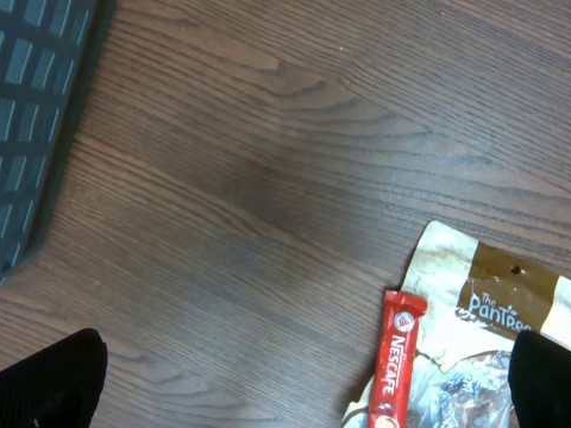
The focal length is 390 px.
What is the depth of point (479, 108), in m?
0.302
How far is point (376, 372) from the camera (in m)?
0.311
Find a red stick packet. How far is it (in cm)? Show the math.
Position in the image: (403, 304)
Edge pixels: (378, 359), (411, 364)
Span in the image = sqrt((411 - 378)**2 + (364 - 359)**2) = 33 px
Real span ~ 2.6 cm
Depth = focal length * real span / span in the image = 390 * 2.6 / 33 = 30.7 cm
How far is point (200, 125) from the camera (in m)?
0.319
